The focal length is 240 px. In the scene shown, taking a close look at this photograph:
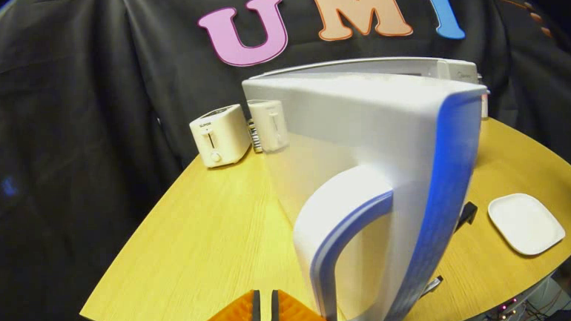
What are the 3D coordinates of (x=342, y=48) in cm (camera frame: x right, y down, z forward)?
(19.0, -41.8, 67.8)

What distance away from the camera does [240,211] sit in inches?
15.83

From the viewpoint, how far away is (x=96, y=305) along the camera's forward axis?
8.09 inches

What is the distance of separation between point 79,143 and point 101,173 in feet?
0.393

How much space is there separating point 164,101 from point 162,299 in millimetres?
754

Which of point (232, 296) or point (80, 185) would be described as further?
point (80, 185)

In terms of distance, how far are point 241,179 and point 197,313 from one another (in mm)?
352

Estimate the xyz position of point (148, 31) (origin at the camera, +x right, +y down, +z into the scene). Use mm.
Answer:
(-486, -581, 655)

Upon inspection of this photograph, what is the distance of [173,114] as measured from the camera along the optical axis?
78.3 centimetres

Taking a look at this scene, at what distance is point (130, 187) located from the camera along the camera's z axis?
608 millimetres

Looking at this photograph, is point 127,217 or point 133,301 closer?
point 133,301

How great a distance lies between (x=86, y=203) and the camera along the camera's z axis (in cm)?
44.4

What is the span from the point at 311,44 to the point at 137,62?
0.619m

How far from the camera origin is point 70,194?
402 mm

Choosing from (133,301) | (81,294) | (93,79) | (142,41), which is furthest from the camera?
(142,41)

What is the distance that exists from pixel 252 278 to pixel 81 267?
0.501 m

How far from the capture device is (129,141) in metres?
0.646

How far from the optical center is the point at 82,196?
1.433 ft

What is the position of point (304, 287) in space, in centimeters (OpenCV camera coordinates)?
(2.4, 15.7, 22.5)

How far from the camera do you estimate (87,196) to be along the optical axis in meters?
0.450

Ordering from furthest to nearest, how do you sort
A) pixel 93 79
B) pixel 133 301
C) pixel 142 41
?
pixel 142 41 → pixel 93 79 → pixel 133 301

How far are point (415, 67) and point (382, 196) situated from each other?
35.0 cm

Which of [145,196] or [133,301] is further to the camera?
[145,196]
